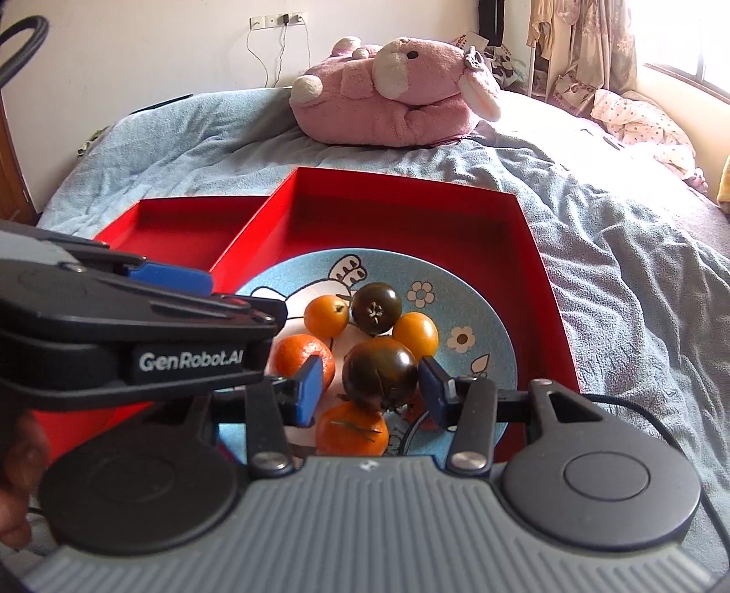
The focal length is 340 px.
The blue cartoon plate lies at roughly 0.238 m from the camera.
The dark brown-green tomato at pixel (x=376, y=305) is roughly 0.036 m across.
Ranking the orange tomato at pixel (x=351, y=429) and the pink plush toy by depth, the farther comes out as the pink plush toy.
